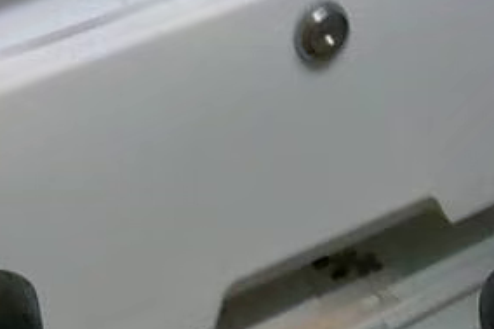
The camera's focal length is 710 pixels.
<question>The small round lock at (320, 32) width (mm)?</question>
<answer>I'd put it at 21 millimeters.</answer>
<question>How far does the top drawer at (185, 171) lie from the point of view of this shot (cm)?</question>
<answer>About 25.4 centimeters from the camera.</answer>
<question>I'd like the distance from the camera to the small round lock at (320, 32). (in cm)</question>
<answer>24.0 centimeters or so.</answer>
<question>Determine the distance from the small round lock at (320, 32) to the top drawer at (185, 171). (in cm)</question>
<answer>They're about 6.7 centimeters apart.</answer>
